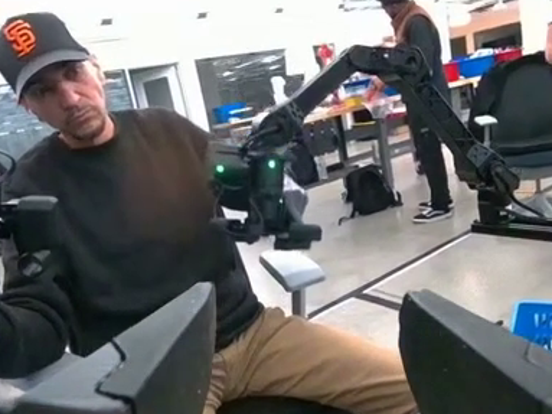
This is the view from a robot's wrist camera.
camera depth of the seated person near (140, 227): 29.8 inches
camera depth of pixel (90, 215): 29.2 inches
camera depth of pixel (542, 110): 121.2 inches
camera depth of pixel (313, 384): 32.4 inches
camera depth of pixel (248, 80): 195.0 inches
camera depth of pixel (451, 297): 97.8 inches
